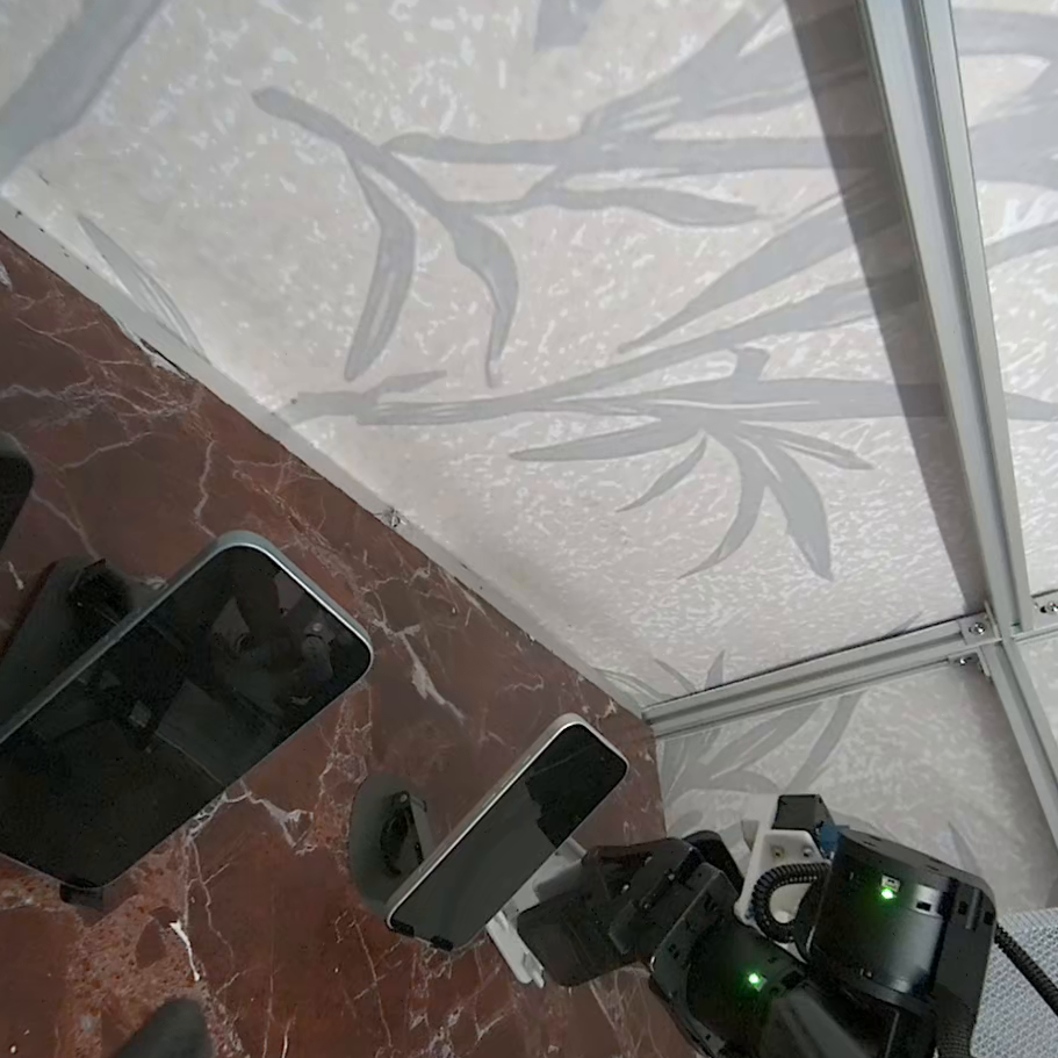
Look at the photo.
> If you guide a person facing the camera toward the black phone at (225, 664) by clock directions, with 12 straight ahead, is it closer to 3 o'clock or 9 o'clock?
3 o'clock
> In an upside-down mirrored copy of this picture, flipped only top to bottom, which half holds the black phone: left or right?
left
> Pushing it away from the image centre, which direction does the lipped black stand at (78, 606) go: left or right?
left
